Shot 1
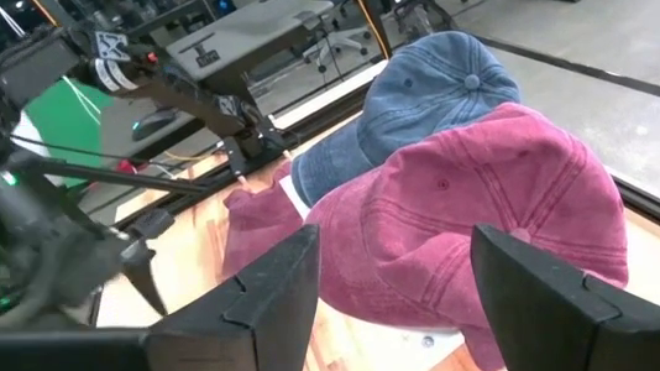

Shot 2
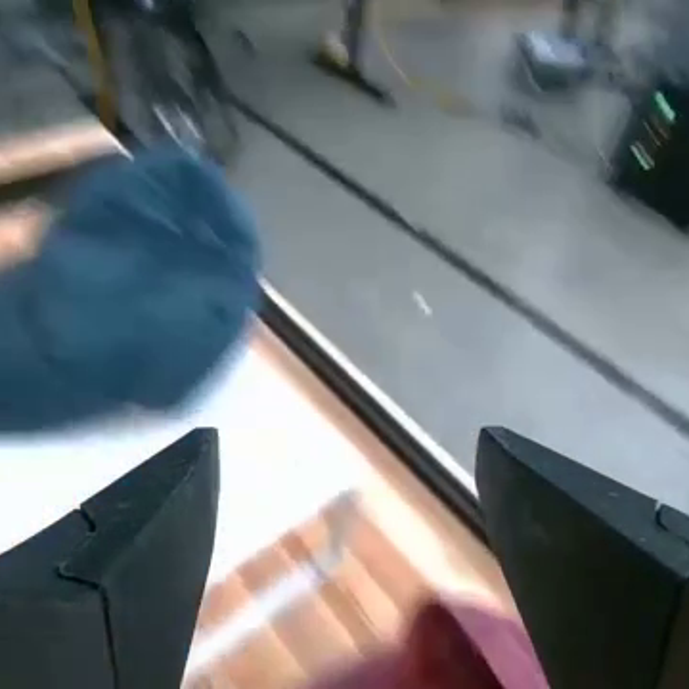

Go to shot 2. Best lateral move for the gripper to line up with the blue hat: left.
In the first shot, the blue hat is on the right.
